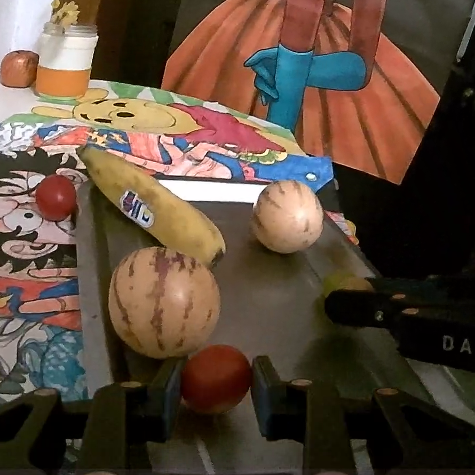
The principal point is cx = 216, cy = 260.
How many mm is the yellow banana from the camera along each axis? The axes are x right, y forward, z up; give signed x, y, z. (-37, 260, 38)
